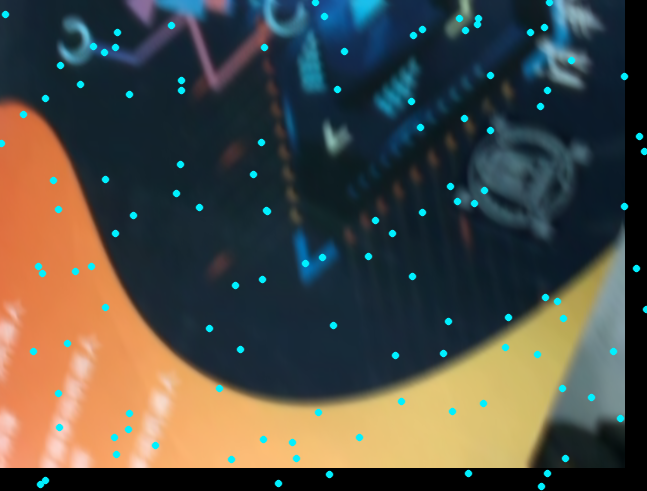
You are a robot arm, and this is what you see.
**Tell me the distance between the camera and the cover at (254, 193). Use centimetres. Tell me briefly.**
Estimated at 11.6 centimetres.

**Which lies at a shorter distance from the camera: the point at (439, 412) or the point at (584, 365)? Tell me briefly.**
The point at (439, 412) sits closer.

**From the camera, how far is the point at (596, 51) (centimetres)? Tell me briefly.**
Maybe 10.1 centimetres.

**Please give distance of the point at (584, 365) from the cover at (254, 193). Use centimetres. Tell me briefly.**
Around 6.2 centimetres.

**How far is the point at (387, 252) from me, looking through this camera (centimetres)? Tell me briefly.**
Its depth is about 11.1 centimetres.

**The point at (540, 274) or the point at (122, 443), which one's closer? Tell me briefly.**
The point at (540, 274) is the nearer one.

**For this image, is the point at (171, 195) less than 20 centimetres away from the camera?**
yes

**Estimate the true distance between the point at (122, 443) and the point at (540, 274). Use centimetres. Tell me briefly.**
About 7.1 centimetres apart.

